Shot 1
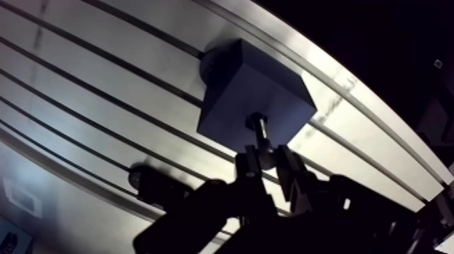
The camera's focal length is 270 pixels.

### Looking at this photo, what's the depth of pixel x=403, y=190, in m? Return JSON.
{"estimate_m": 0.367}

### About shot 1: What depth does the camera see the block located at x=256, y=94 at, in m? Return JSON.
{"estimate_m": 0.205}

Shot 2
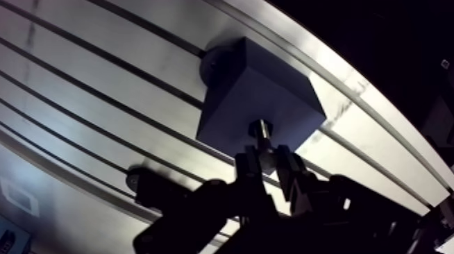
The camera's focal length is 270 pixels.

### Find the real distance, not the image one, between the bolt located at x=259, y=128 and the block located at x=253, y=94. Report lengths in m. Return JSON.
{"estimate_m": 0.026}

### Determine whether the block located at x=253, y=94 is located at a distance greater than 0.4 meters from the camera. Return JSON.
{"estimate": false}

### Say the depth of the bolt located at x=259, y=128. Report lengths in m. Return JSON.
{"estimate_m": 0.191}

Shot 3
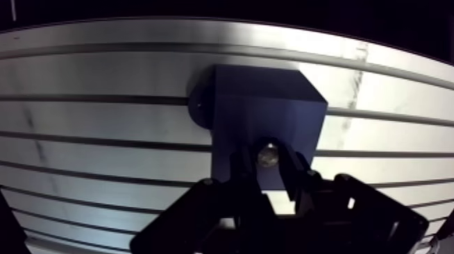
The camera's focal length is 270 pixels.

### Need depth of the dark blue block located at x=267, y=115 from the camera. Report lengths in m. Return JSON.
{"estimate_m": 0.170}

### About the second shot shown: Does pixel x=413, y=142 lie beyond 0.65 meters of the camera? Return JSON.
{"estimate": false}

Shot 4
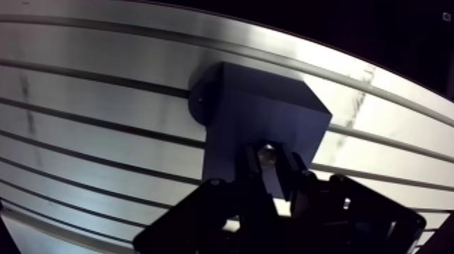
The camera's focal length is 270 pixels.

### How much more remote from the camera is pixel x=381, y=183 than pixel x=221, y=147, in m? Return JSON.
{"estimate_m": 0.118}

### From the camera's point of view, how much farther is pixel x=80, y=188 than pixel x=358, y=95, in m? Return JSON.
{"estimate_m": 0.062}

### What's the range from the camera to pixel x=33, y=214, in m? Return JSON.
{"estimate_m": 0.333}

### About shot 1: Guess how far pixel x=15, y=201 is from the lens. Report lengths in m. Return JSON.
{"estimate_m": 0.424}

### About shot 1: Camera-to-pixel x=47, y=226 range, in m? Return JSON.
{"estimate_m": 0.464}

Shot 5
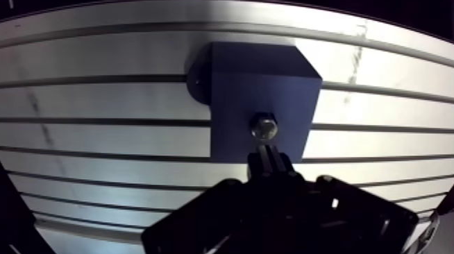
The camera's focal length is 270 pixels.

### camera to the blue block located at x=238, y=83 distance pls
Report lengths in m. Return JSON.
{"estimate_m": 0.171}

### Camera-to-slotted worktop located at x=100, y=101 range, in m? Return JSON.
{"estimate_m": 0.250}

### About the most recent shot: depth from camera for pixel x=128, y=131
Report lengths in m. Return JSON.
{"estimate_m": 0.273}

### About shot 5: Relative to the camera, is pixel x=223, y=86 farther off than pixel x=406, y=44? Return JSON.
{"estimate": false}

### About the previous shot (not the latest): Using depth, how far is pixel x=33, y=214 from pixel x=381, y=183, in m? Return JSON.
{"estimate_m": 0.521}

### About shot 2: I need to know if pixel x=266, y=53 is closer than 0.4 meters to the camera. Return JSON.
{"estimate": true}

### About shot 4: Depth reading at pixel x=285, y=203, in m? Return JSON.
{"estimate_m": 0.307}

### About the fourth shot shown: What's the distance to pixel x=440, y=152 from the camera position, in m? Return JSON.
{"estimate_m": 0.274}

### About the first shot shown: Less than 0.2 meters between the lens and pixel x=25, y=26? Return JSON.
{"estimate": false}

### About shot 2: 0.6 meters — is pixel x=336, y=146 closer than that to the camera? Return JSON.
{"estimate": true}

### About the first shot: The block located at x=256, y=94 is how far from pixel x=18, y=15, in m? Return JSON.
{"estimate_m": 0.296}

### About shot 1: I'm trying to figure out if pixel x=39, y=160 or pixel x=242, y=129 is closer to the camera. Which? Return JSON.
{"estimate": "pixel x=242, y=129"}

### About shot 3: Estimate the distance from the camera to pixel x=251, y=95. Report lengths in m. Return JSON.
{"estimate_m": 0.167}

